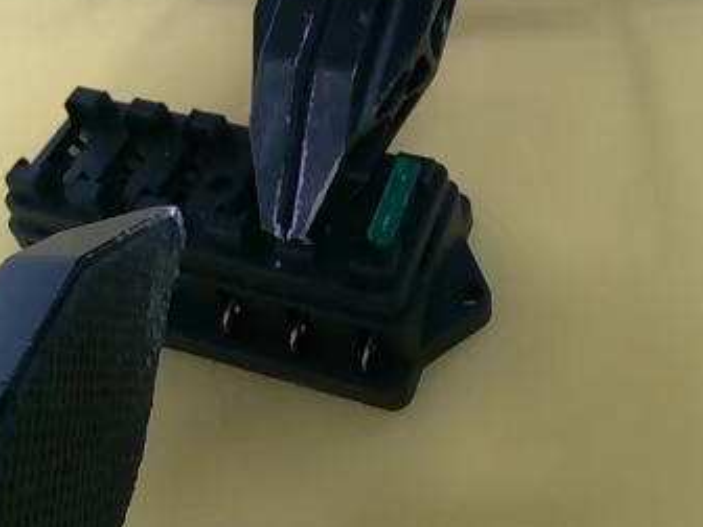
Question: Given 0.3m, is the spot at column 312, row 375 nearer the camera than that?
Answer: Yes

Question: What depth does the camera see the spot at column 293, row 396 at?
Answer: I'd estimate 0.185m.

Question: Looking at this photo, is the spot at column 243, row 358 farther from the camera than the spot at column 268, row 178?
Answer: Yes

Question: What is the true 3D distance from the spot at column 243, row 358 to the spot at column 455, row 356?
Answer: They're about 0.047m apart.

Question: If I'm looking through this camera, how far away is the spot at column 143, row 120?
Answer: I'd say 0.180m.

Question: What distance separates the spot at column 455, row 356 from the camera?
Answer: Roughly 0.187m from the viewpoint.

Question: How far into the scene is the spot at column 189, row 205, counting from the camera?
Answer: Looks like 0.171m.

